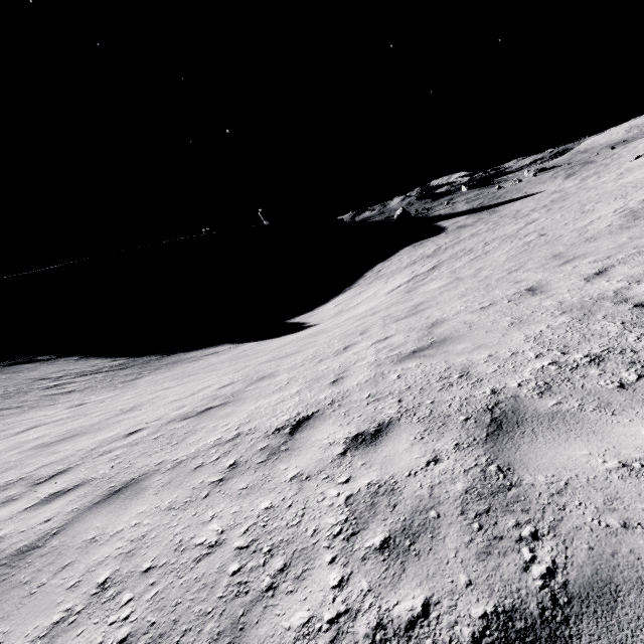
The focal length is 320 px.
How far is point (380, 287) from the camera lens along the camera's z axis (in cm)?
2666

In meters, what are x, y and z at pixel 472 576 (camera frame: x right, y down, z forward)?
(0.72, 1.22, 1.54)

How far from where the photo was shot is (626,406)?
92.7 inches

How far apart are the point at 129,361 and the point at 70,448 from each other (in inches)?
844

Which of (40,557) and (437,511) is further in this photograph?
(40,557)

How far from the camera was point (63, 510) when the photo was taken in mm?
3623

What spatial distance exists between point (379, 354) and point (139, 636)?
15.2 feet

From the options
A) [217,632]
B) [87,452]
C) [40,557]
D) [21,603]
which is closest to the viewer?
[217,632]

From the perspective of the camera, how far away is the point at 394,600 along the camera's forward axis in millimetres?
1547

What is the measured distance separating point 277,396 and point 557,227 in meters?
17.1

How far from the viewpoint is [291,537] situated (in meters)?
2.15

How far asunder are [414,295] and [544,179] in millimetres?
60365

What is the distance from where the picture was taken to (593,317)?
4.19 metres

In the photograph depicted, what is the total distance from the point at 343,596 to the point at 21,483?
596 centimetres

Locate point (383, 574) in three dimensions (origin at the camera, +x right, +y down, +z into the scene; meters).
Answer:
(0.33, 1.33, 1.69)

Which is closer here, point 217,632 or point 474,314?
point 217,632

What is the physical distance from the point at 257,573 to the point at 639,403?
9.47 feet

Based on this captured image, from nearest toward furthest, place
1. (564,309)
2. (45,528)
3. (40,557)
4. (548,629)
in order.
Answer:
(548,629) → (40,557) → (45,528) → (564,309)

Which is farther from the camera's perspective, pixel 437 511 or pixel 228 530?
pixel 228 530

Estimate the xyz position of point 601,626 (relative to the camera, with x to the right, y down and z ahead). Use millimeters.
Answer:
(1053, 1148, 1215)

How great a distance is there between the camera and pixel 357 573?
175 cm

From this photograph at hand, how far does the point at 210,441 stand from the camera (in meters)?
4.41

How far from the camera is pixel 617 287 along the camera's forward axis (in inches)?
198
